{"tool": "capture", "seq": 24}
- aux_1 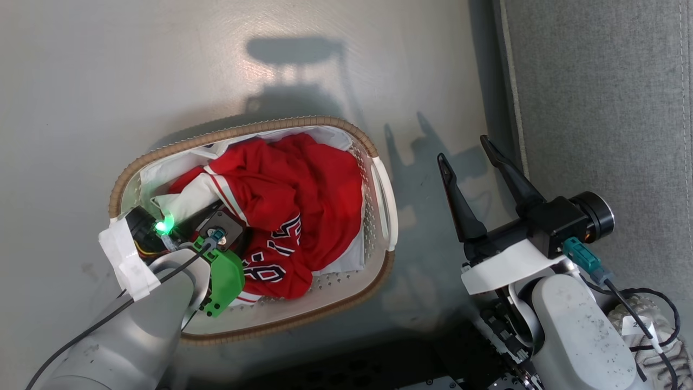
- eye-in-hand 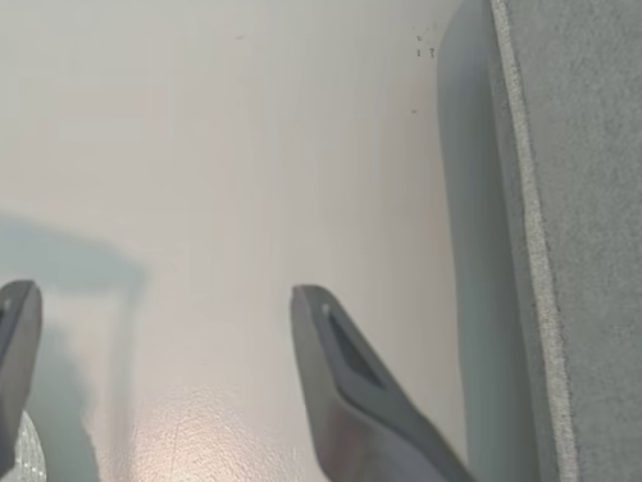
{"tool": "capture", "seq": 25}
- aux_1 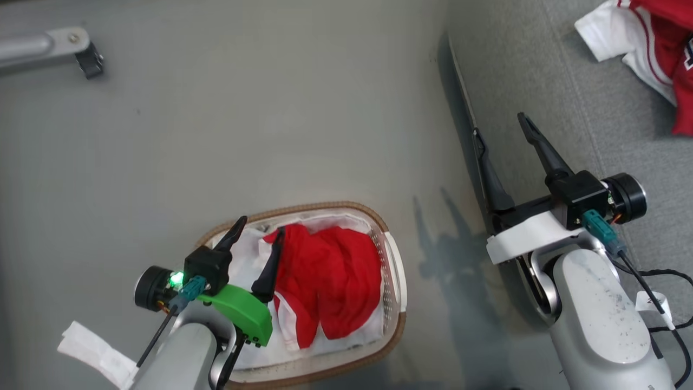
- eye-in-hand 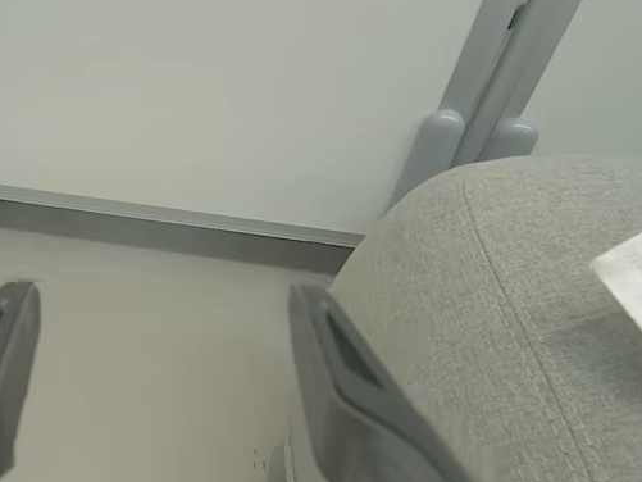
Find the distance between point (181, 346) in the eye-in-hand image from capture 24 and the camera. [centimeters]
36.8 centimetres

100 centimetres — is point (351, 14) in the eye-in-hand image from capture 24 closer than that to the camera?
yep

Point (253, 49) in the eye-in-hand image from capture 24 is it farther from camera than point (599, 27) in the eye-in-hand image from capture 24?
yep

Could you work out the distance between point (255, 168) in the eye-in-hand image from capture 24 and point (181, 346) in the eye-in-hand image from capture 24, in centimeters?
13.5 centimetres

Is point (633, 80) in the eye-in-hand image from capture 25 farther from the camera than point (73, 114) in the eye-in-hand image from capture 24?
yep

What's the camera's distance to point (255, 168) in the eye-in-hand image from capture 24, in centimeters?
43.5 centimetres

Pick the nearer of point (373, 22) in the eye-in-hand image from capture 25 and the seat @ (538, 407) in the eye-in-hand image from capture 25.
the seat @ (538, 407) in the eye-in-hand image from capture 25

